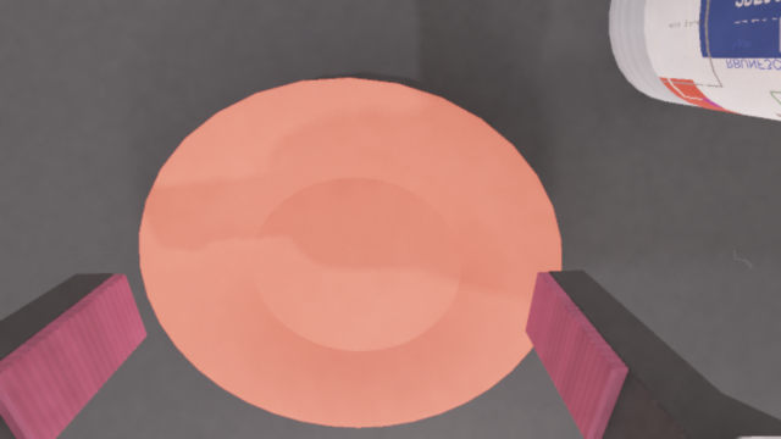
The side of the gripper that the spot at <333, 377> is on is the left.
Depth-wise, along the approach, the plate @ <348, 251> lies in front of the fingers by 4.9 centimeters.
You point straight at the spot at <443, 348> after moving 3.5 centimeters to the right and 5.9 centimeters down.
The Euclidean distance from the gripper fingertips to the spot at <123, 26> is 10.0 centimeters.
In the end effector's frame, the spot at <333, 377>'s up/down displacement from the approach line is 7.4 centimeters down.
